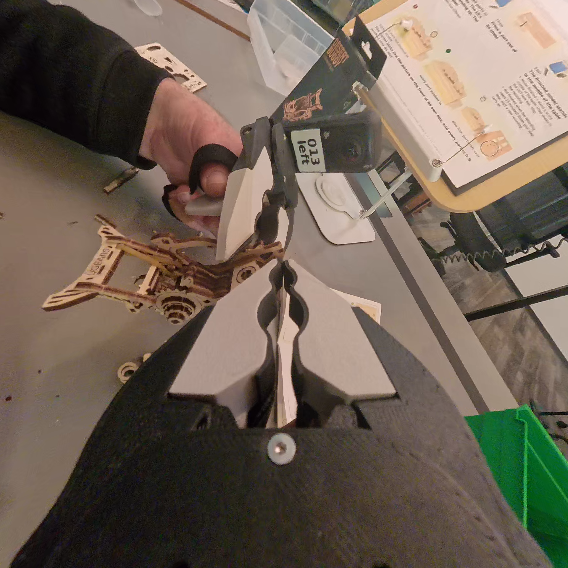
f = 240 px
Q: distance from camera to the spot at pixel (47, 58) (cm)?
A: About 18.4 cm.
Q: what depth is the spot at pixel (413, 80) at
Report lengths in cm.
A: About 33.5 cm.
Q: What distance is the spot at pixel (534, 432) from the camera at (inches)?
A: About 12.5 in.
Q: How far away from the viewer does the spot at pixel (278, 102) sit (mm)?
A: About 535 mm.
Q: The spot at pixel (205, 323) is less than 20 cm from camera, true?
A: Yep.
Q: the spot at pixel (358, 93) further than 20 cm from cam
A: Yep.
